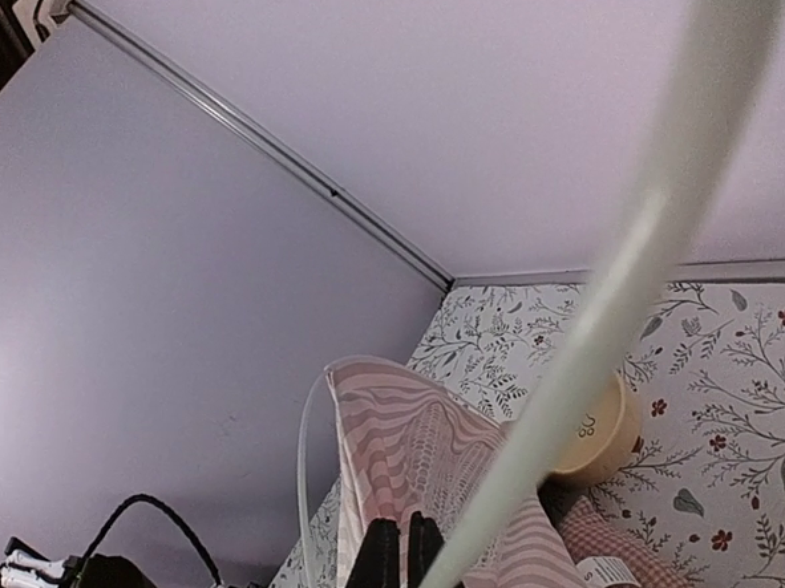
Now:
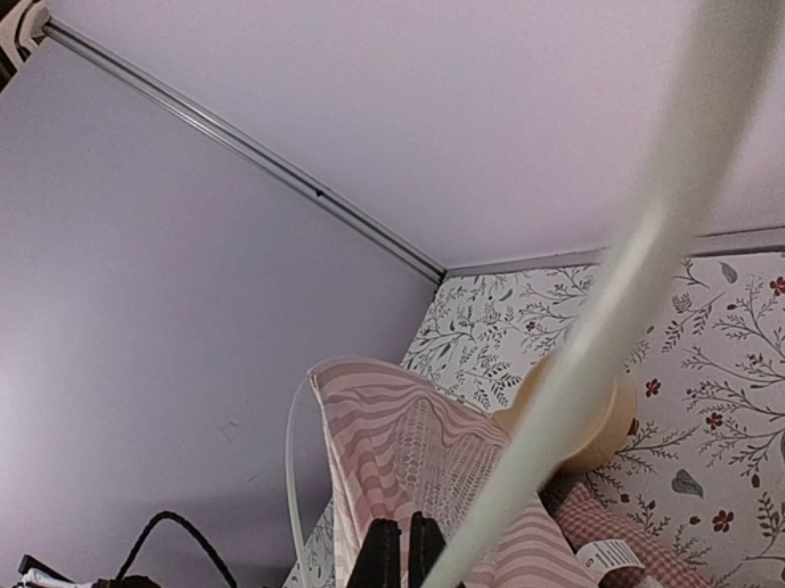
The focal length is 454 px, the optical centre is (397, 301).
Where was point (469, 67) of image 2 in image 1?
[502, 80]
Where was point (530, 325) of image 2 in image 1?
[539, 339]
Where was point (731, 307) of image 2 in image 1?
[739, 334]
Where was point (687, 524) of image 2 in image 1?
[686, 542]
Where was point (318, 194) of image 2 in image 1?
[332, 194]
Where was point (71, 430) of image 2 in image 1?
[67, 413]
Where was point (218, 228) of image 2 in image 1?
[231, 221]
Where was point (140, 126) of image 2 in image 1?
[159, 113]
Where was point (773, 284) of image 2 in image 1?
[781, 314]
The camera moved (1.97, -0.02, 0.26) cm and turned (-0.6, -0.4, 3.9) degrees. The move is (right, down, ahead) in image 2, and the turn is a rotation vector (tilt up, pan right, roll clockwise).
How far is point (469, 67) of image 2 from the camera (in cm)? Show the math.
Match in image 1: (502, 80)
Lens distortion: too large to triangulate
Depth by eye ~ 37.2 cm
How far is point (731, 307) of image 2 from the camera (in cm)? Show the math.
Match in image 1: (739, 334)
Lens distortion: too large to triangulate
Depth by eye ~ 32.0 cm
